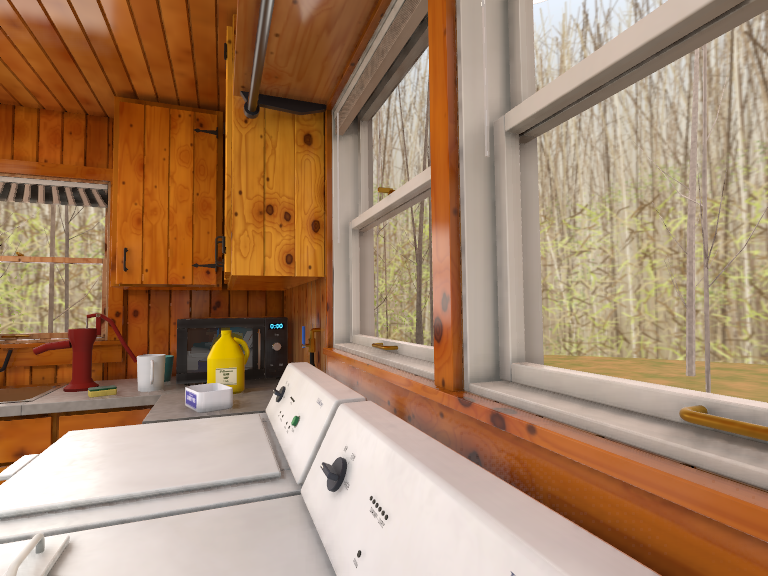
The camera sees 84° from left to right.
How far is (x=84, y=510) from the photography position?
2.456ft

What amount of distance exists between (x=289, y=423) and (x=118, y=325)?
1.560 meters

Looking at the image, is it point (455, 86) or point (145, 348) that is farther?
point (145, 348)

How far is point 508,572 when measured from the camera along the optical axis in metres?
0.326

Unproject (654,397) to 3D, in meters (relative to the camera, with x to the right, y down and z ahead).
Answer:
(0.260, 0.105, 0.408)

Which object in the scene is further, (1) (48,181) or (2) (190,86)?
(1) (48,181)

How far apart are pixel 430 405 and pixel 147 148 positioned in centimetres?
193.5

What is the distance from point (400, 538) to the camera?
0.463 m

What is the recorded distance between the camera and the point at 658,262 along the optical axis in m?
12.948

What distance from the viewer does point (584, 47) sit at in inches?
560.79

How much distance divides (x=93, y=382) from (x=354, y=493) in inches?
72.15

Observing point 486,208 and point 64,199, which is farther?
point 64,199

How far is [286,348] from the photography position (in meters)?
2.103

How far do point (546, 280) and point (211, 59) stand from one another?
14257 mm

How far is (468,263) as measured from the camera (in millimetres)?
631

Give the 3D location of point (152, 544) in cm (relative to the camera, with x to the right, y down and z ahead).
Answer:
(-34.7, 38.5, 63.7)

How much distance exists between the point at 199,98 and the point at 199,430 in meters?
1.598

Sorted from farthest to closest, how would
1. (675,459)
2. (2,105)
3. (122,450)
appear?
(2,105), (122,450), (675,459)

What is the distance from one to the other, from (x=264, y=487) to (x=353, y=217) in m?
0.862

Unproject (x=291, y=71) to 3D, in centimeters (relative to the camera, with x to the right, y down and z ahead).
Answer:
(-26.4, -61.9, 121.4)

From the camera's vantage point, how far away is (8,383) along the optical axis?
201.5 centimetres

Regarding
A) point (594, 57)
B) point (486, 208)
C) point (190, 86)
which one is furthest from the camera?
point (190, 86)

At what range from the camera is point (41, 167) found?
82.24 inches
